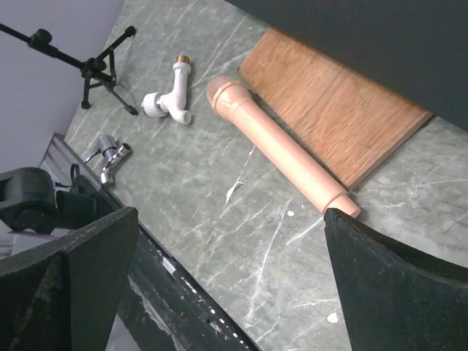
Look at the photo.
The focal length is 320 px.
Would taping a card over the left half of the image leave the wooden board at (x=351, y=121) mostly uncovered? Yes
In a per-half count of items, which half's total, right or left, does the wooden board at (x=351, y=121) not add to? Left
